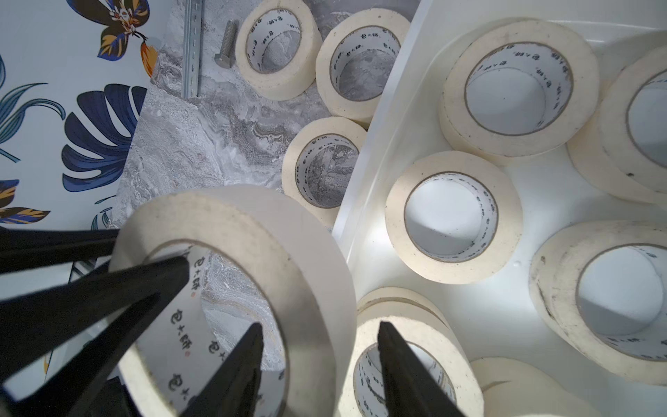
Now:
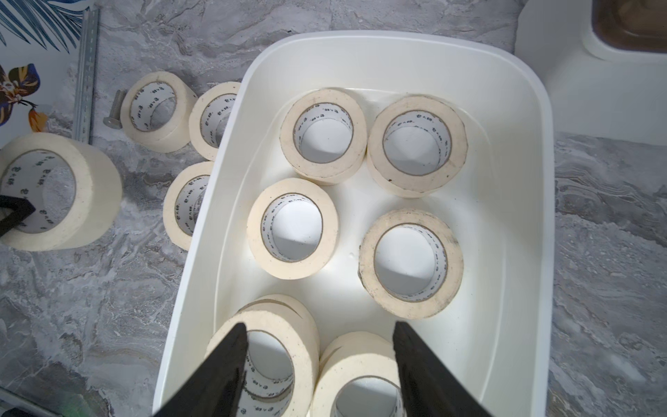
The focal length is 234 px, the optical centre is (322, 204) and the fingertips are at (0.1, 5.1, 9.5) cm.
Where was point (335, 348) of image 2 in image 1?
[496, 381]
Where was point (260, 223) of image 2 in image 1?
[404, 205]
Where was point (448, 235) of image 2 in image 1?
out of view
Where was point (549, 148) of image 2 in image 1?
out of view
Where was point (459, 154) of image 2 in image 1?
out of view
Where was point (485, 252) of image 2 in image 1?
out of view
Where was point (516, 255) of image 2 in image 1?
out of view
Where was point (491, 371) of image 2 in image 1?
out of view
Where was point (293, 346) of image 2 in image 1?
[458, 375]
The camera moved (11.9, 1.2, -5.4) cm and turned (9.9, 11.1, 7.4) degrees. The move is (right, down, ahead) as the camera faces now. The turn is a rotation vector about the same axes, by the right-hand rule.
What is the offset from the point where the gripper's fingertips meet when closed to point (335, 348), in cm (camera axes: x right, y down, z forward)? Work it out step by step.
Same point in image 1: (496, 381)
Lens distortion: small
Corrected for the turn = (496, 381) rotated by (-9.9, -11.1, -7.4) degrees = (475, 401)
Shift in x = 475 - 335 = 140 px
Pixels from centre = 475 - 322 = 153 px
Depth = (focal length · move right - pixels from centre · move ahead) / shift = (234 · 11.9 - 153 · (-5.4)) / 140 = (2784.6 - (-826.2)) / 140 = 3610.8 / 140 = 25.8 cm
Right of the camera ≈ 1.4 cm
Down from the camera ≈ 14.9 cm
Offset = (right, down, depth) - fingertips = (1.4, 14.9, 25.8) - (0.1, 5.1, 9.5) = (1.3, 9.8, 16.3) cm
Between the fingers? no
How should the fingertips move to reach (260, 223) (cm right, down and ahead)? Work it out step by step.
Same point in image 1: (404, 205)
Lens distortion: small
Corrected for the turn = (404, 205) rotated by (-9.9, -11.1, -7.4) degrees = (358, 237)
Shift in x = 358 - 260 = 98 px
Pixels from centre = 358 - 322 = 36 px
Depth = (focal length · move right - pixels from centre · move ahead) / shift = (234 · 11.9 - 36 · (-5.4)) / 98 = (2784.6 - (-194.4)) / 98 = 2979 / 98 = 30.4 cm
Right of the camera ≈ -8.0 cm
Down from the camera ≈ 2.3 cm
Offset = (right, down, depth) - fingertips = (-8.0, 2.3, 30.4) - (0.1, 5.1, 9.5) = (-8.1, -2.8, 20.9) cm
Between the fingers? no
